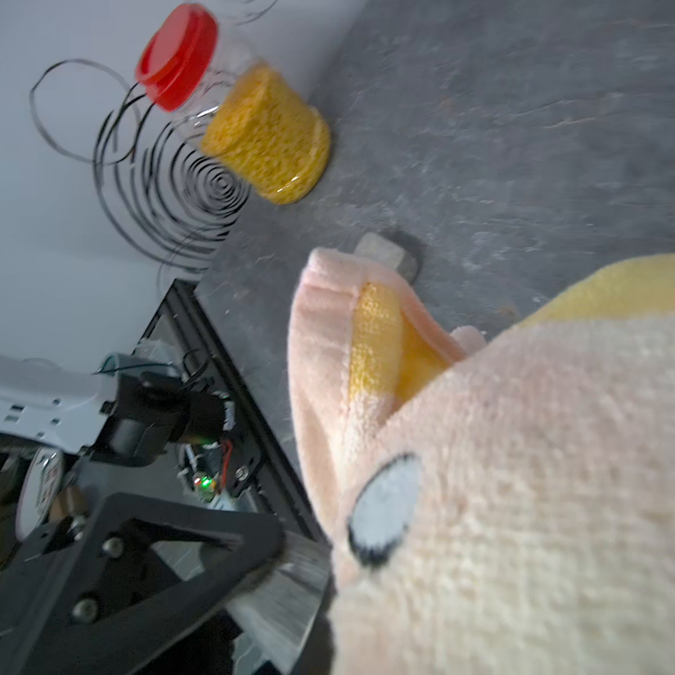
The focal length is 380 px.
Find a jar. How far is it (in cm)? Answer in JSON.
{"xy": [234, 106], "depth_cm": 44.6}
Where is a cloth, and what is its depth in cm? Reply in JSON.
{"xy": [631, 488], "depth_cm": 4.6}
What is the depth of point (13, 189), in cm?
50.6
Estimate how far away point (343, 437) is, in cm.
9.0
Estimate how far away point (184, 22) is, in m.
0.392
